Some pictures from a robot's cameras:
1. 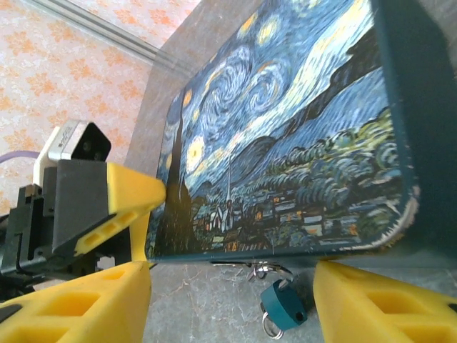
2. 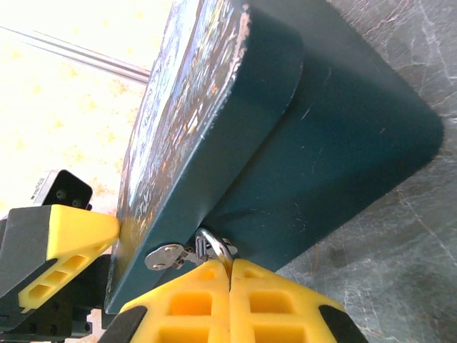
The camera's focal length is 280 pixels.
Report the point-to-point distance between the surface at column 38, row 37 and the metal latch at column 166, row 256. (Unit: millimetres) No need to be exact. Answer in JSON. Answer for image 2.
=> {"estimate_mm": 808}
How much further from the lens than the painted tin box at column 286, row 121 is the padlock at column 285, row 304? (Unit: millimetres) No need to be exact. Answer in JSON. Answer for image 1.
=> {"estimate_mm": 48}
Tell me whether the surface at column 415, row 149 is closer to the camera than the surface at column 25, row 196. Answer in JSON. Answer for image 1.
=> {"estimate": true}
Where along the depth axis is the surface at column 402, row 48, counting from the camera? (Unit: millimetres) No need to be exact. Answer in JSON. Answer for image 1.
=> {"estimate_mm": 85}
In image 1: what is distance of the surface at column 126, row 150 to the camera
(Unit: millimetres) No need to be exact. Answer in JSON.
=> {"estimate_mm": 744}
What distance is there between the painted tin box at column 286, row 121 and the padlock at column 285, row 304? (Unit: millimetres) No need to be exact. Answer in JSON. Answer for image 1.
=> {"estimate_mm": 103}
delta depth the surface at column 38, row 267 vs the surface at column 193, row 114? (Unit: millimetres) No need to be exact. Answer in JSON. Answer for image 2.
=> {"estimate_mm": 70}
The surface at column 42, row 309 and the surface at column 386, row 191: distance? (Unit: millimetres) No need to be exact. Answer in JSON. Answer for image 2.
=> {"estimate_mm": 216}
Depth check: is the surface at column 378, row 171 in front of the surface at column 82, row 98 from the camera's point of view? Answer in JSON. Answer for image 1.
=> {"estimate": true}
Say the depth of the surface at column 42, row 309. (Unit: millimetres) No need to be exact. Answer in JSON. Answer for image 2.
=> {"estimate_mm": 183}
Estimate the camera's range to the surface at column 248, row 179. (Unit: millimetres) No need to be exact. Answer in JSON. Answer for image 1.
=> {"estimate_mm": 113}
